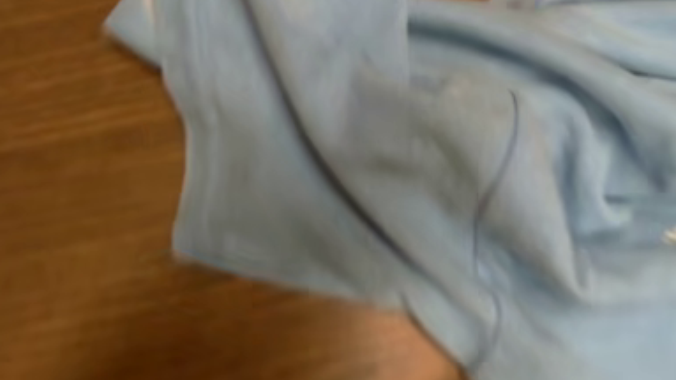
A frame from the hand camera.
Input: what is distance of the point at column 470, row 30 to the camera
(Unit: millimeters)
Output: 201
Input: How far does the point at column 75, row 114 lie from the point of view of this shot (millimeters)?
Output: 195
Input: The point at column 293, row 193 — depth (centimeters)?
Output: 19.0
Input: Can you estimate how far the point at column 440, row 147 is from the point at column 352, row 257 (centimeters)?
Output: 4.7
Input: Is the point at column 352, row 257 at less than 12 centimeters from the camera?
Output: No.
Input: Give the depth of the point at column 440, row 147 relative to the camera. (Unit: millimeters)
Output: 193
